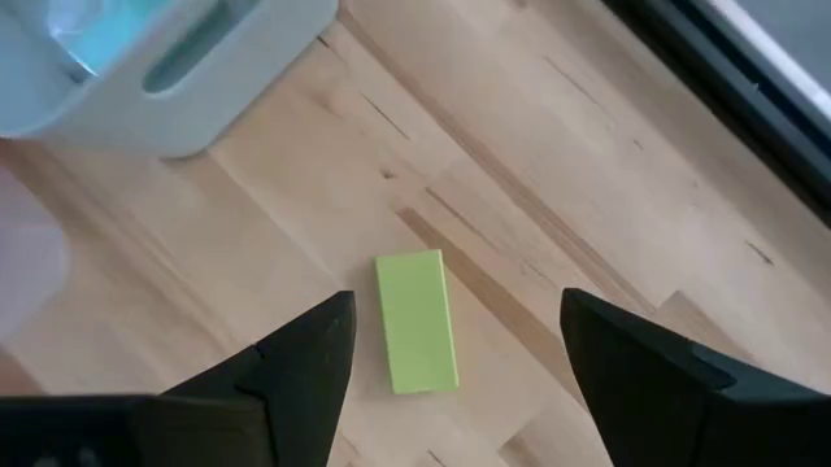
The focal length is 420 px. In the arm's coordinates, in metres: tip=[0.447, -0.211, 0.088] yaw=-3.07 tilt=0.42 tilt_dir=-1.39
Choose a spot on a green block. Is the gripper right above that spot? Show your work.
Green block: at (410, 273)
Where the gripper would land: (456, 286)
Gap right in the image ≈ -0.021 m
Gap up in the image ≈ 0.006 m
Image right, in the arm's axes = (cos(yaw), sin(yaw)) = (cos(-3.07), sin(-3.07)) = (-0.997, -0.072)
Image up, in the arm's axes = (-sin(yaw), cos(yaw)) = (0.072, -0.997)
Move = gap right × image right + gap up × image up = -0.021 × (-0.997, -0.072) + 0.006 × (0.072, -0.997) = (0.021, -0.004) m
Goal = tip + move = (0.447, -0.211) + (0.021, -0.004) = (0.468, -0.215) m
Length of the move = √(0.021² + (-0.004)²) = 0.021 m
Lined up (within 0.02 m)? 0.021 ≥ 0.02, so no
